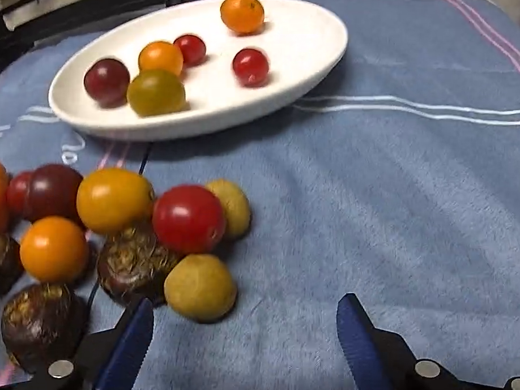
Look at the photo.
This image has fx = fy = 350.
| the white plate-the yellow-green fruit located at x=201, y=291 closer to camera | the yellow-green fruit |
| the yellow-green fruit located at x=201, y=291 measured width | 27 mm |
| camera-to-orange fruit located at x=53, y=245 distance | 149 mm |
